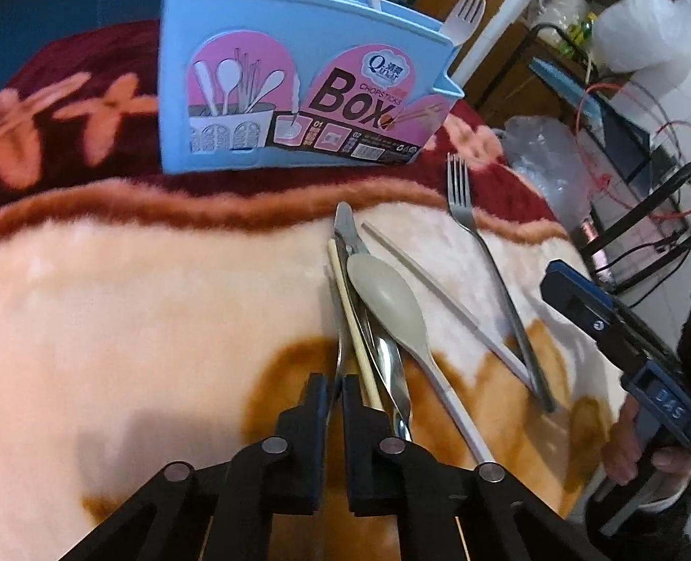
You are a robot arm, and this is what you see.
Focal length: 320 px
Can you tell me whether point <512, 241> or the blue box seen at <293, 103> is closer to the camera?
blue box seen at <293, 103>
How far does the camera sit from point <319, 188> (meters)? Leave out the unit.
0.179
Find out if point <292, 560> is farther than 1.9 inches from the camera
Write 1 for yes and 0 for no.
1
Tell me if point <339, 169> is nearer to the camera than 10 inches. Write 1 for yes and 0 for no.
1
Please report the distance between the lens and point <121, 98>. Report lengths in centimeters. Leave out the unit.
16.2
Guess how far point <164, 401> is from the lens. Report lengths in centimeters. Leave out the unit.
10.0
